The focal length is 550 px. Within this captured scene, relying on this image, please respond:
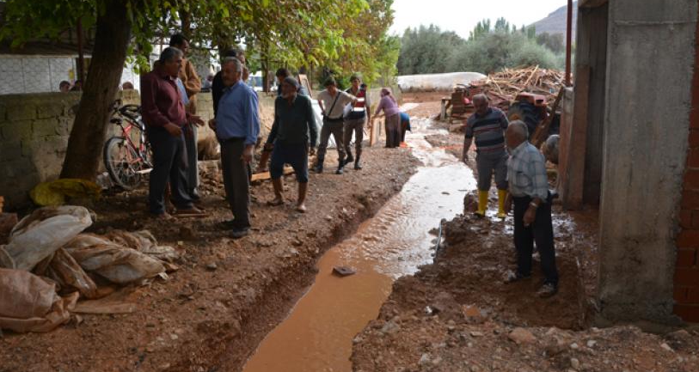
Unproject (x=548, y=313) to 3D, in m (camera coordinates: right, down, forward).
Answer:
(1.65, 1.06, 4.53)

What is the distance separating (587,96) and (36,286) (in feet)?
19.2

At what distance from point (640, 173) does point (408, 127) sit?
11140 millimetres

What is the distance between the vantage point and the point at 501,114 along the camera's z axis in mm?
6868

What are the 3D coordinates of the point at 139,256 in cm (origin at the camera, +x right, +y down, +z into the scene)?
(-172, 58, 449)

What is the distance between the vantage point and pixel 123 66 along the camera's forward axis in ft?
21.5

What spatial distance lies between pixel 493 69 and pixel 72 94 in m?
31.7

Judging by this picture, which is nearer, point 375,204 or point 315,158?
point 375,204

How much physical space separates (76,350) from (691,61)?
4.27m

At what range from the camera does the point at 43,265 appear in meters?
4.03

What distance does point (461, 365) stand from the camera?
3334 millimetres

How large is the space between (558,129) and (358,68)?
1084 centimetres

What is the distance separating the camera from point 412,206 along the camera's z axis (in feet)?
29.5

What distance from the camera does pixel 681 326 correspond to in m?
3.65

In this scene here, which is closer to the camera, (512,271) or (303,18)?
(512,271)

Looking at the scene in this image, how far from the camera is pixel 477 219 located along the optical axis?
22.8 feet

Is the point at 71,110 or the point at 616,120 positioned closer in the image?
the point at 616,120

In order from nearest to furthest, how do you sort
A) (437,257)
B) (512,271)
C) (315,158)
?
(512,271), (437,257), (315,158)

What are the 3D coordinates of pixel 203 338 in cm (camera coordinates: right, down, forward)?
(-106, 111, 398)

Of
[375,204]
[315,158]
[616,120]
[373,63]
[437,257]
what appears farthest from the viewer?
[373,63]

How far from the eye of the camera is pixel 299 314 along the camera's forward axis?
5.20 metres

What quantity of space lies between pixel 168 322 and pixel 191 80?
3660 millimetres

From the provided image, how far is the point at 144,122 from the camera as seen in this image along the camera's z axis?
5765mm
